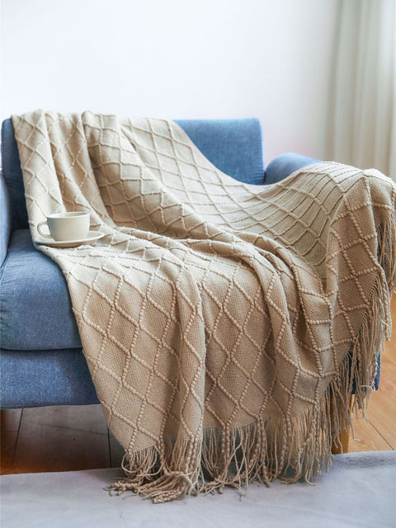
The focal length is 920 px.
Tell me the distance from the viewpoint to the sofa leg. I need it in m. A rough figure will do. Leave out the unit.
2.0
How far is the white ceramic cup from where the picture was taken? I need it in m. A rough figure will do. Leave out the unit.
2.1
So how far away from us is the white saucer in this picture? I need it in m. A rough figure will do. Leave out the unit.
2.1
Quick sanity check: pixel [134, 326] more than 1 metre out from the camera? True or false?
true
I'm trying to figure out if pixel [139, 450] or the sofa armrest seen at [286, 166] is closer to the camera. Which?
pixel [139, 450]
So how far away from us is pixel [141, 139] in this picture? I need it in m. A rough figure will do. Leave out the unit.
2.5
